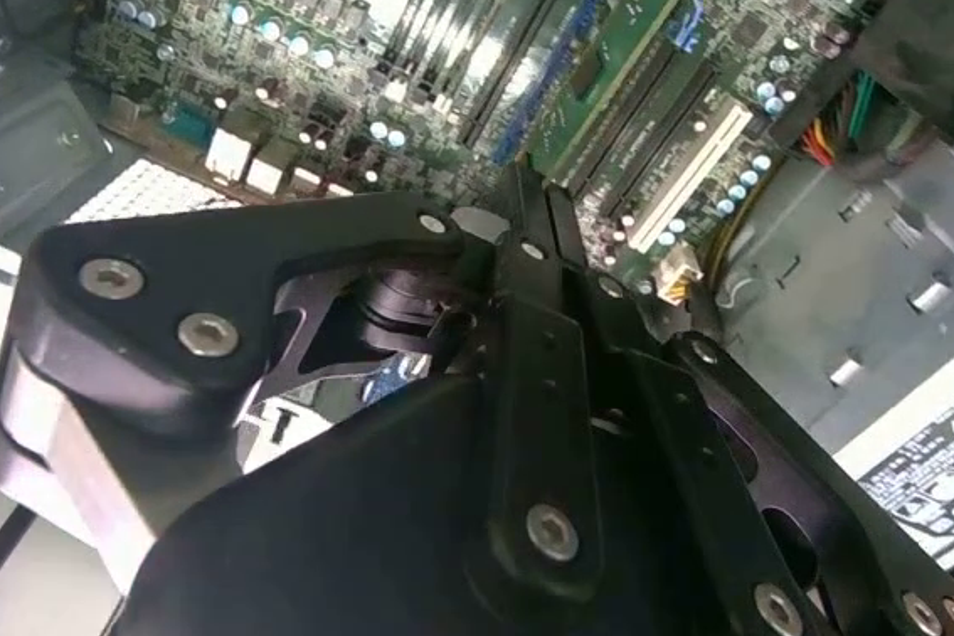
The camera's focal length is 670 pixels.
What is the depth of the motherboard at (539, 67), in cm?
31.5
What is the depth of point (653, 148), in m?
0.314
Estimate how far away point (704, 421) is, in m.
0.093
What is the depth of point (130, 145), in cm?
30.6
